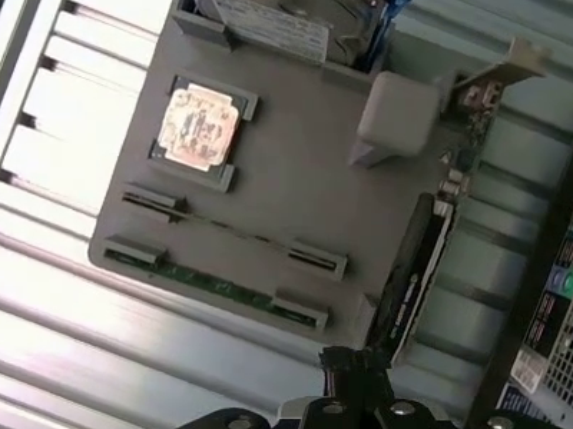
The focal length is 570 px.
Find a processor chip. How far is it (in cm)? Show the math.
Pixel: (202, 115)
Edges: (186, 164), (211, 88)
Apparent span = √((211 − 186)² + (164 − 88)²) = 80 px
Real span ≈ 4.9 cm
Distance from the camera = focal length × real span ÷ apparent span = 570 × 4.9 ÷ 80 = 34.9 cm
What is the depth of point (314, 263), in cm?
34.4
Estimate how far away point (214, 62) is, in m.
0.36
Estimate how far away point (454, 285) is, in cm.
37.4
